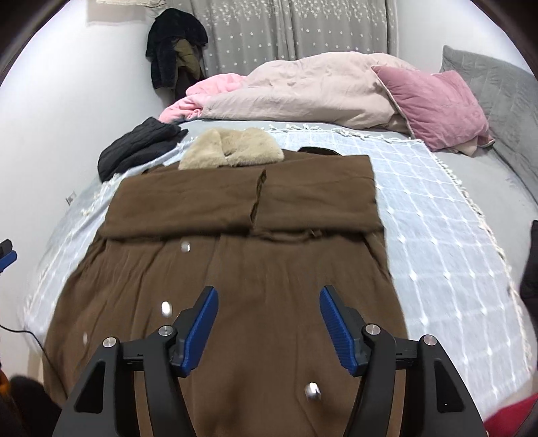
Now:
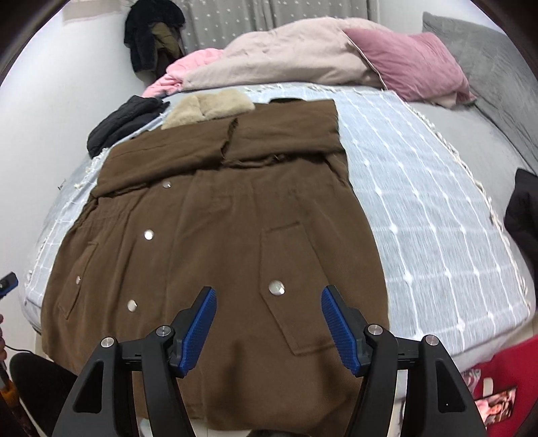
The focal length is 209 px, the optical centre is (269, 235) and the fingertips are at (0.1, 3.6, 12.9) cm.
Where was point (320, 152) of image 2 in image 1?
[361, 231]
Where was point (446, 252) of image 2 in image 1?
[467, 337]
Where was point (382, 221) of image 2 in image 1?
[415, 312]
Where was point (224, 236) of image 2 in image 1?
[256, 329]
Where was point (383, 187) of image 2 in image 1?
[417, 270]
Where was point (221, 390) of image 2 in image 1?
out of view
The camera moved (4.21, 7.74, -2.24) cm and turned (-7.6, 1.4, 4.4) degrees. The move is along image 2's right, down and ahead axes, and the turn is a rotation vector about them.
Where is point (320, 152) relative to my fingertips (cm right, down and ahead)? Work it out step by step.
Same point in image 1: (361, 231)
Lens distortion: too large to triangulate
Depth ~ 31.1 cm
Right of the camera ~ 8.3 cm
Down from the camera ~ -13.5 cm
Offset = (right, down, depth) - fingertips = (8.3, -13.5, 31.1) - (0.1, 3.6, 12.9) = (8.2, -17.1, 18.2) cm
Between the fingers? no
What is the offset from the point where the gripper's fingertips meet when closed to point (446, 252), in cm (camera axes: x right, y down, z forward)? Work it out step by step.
Same point in image 1: (467, 337)
Lens distortion: too large to triangulate
Depth ~ 20.6 cm
Right of the camera ~ 23.9 cm
Down from the camera ~ 2.2 cm
Offset = (right, down, depth) - fingertips = (23.9, 2.2, 20.6) - (0.1, 3.6, 12.9) = (23.8, -1.4, 7.7) cm
Between the fingers? no
